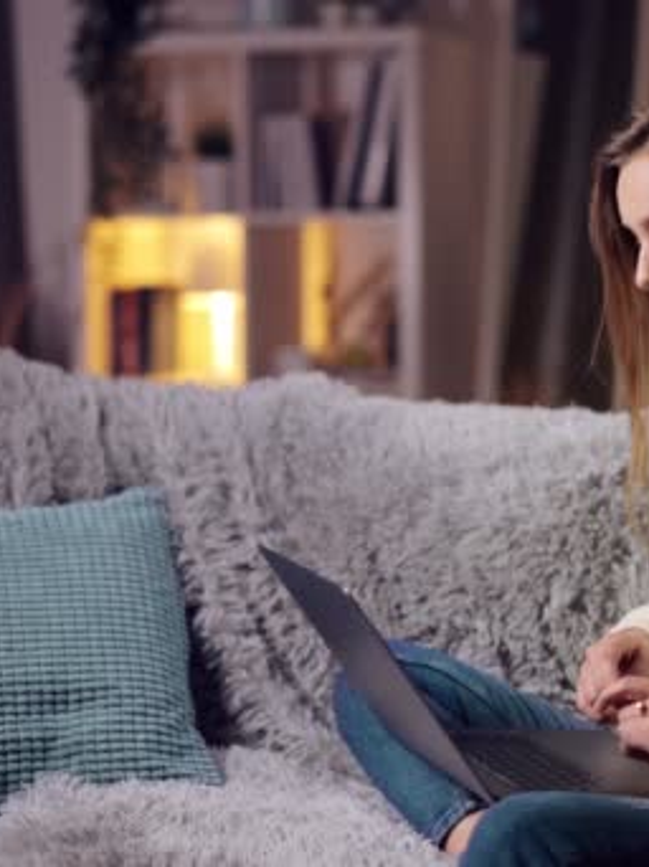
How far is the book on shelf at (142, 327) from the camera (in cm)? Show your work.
Endpoints: (142, 287), (142, 377)
Physical span ≈ 20.7 cm
Span in the image = 377 − 287 = 90 px
Focal length ≈ 1850 px
Distance = focal length × physical span ÷ span in the image = 1850 × 20.7 ÷ 90 = 425.5 cm
